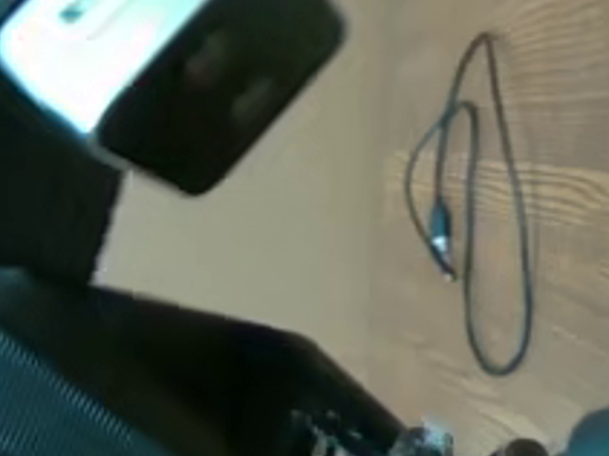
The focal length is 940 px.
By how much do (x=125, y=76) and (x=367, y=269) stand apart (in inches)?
33.71

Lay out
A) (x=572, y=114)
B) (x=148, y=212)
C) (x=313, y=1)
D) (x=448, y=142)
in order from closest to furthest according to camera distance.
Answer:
(x=313, y=1) < (x=572, y=114) < (x=448, y=142) < (x=148, y=212)

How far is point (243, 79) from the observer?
0.524 ft

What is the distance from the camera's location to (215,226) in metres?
0.96

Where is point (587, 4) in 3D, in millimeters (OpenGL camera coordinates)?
(167, 132, -528)

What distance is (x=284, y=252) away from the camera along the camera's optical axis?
97.5 cm

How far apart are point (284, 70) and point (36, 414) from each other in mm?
84

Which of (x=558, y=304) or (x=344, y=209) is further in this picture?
(x=344, y=209)

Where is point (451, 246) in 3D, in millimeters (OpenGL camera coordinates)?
(119, -15, -746)

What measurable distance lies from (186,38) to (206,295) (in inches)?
32.86

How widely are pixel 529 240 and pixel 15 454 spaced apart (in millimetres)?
527

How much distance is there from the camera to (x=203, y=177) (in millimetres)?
172

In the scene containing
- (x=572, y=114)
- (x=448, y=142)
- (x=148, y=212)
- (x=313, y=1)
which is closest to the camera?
(x=313, y=1)

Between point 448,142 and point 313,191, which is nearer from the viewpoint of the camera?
point 448,142

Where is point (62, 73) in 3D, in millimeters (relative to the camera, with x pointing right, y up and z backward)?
(-34, 23, -143)

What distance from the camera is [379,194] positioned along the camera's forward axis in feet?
3.18

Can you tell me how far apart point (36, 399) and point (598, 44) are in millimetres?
468

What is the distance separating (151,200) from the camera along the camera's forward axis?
0.95 meters

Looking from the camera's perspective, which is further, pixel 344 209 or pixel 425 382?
pixel 344 209

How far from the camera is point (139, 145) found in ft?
0.50

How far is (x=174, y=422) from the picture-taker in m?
0.10

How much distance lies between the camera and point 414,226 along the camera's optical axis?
33.29 inches
